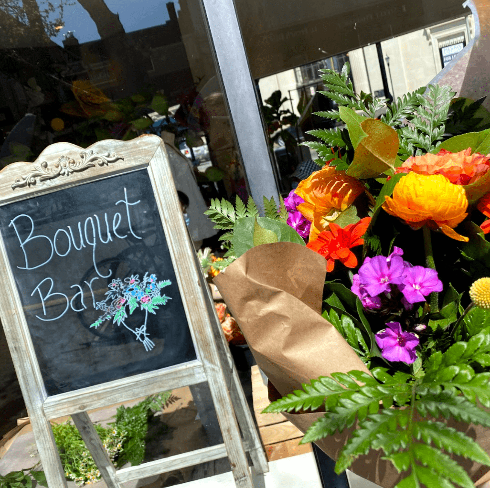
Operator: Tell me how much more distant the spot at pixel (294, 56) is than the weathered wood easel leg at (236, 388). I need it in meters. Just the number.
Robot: 0.519
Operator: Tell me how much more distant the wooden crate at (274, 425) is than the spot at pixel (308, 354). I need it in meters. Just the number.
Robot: 0.571
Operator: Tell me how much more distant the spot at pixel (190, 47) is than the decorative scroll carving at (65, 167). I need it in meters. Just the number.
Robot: 0.659
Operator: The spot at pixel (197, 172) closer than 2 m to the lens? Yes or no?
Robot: Yes.
